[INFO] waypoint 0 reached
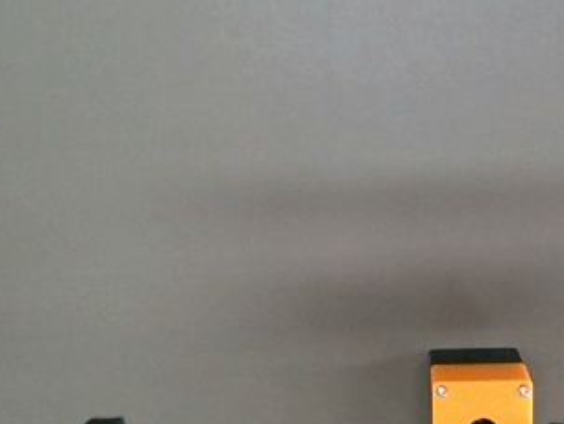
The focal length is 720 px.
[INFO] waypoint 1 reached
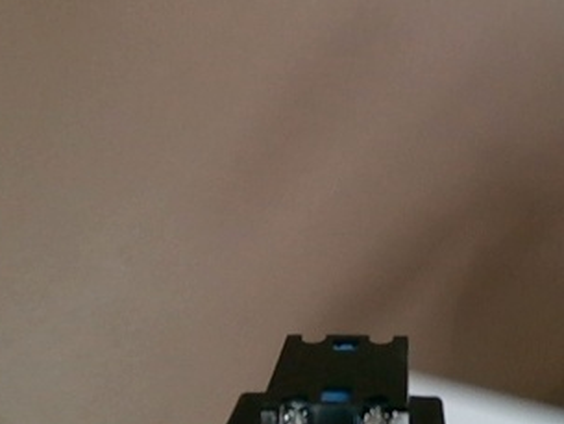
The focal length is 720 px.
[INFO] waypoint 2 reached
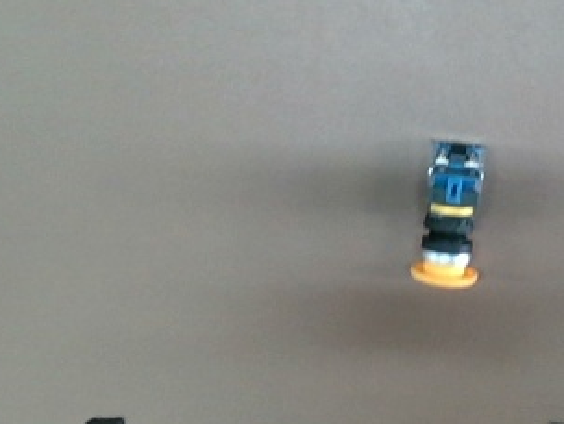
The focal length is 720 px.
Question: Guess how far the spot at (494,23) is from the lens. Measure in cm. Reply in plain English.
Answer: The spot at (494,23) lies at roughly 39.0 cm from the camera.

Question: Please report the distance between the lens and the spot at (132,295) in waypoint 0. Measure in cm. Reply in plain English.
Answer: Along the camera's viewing axis, the spot at (132,295) in waypoint 0 is 59.4 cm out.

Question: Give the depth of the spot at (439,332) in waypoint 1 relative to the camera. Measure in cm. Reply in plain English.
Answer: The camera is separated from the spot at (439,332) in waypoint 1 by 48.7 cm.

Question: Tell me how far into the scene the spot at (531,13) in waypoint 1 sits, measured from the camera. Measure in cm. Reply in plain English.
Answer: From the lens, the spot at (531,13) in waypoint 1 is about 40.5 cm away.

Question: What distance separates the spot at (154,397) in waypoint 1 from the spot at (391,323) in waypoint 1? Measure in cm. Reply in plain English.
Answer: distance from the spot at (154,397) in waypoint 1 to the spot at (391,323) in waypoint 1 is roughly 19.7 cm

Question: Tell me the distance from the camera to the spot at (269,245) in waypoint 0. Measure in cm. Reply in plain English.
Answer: The spot at (269,245) in waypoint 0 has a depth from the camera of 56.7 cm.

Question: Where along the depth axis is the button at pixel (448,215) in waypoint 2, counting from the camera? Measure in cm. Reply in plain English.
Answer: The distance from the camera to the button at pixel (448,215) in waypoint 2 is 38.0 cm.

